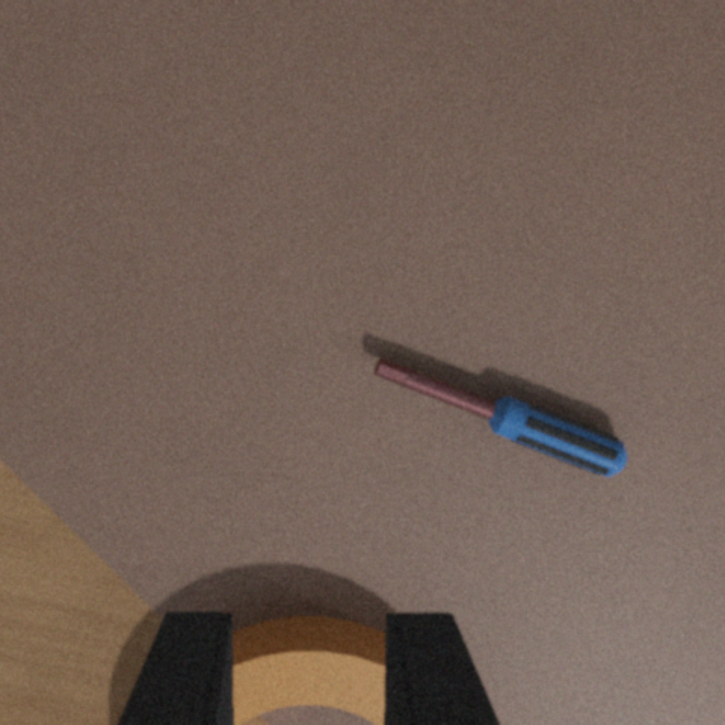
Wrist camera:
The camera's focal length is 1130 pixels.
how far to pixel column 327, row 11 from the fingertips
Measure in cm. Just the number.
24.7
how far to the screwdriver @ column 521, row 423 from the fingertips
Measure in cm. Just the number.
23.2
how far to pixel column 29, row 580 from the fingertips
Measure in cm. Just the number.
26.9
